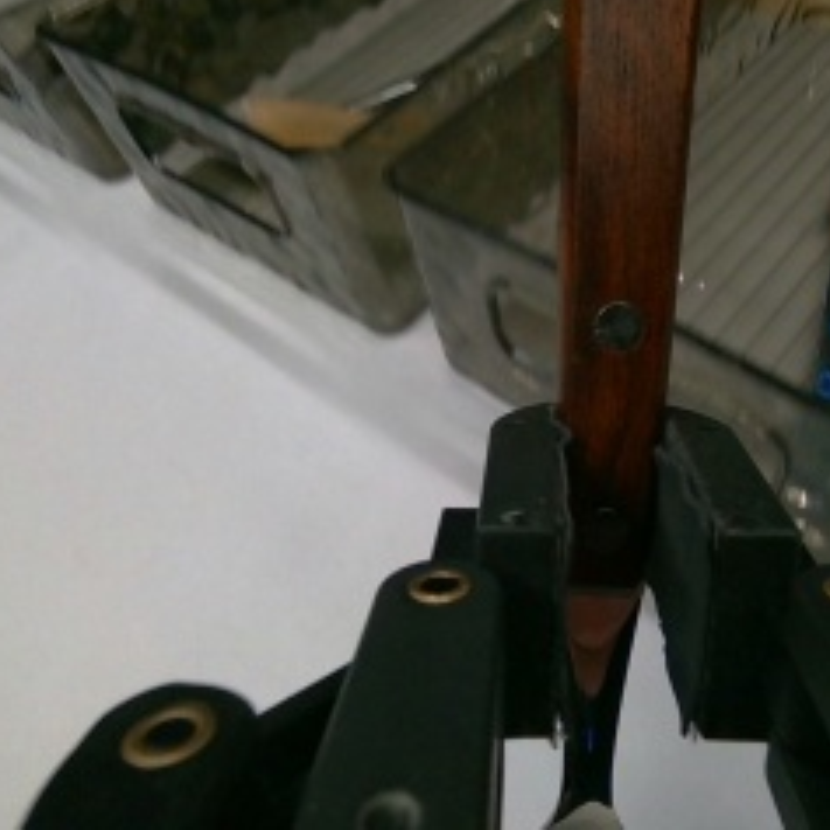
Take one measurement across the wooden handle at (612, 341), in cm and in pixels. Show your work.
Actual size ≈ 1.2 cm
Opposite edges: (562, 341), (671, 343)
Size in the image = √((671 - 562)² + (343 - 341)²) = 109 px
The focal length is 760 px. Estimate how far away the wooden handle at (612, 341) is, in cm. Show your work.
Distance = focal length × actual size / size in the image = 760 × 1.2 / 109 = 8.4 cm
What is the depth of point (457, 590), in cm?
6.8
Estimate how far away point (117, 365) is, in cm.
27.5
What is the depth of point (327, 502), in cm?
23.1
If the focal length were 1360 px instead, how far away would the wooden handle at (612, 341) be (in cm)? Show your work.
Distance = focal length × actual size / size in the image = 1360 × 1.2 / 109 = 15.0 cm
